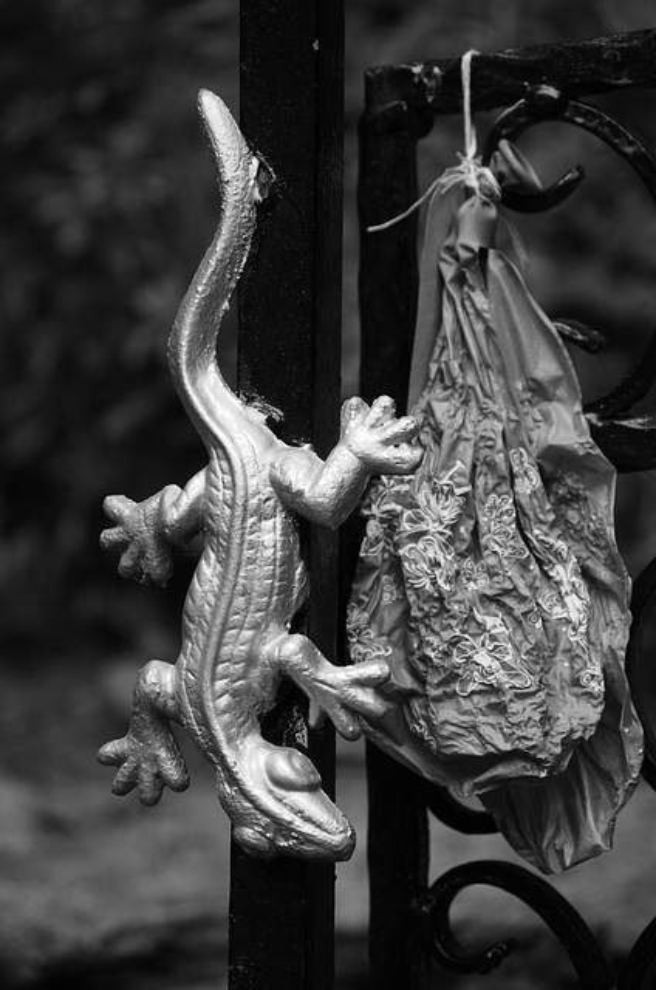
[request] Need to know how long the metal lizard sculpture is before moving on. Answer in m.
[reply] 0.240
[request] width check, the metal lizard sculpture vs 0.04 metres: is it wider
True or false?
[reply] True
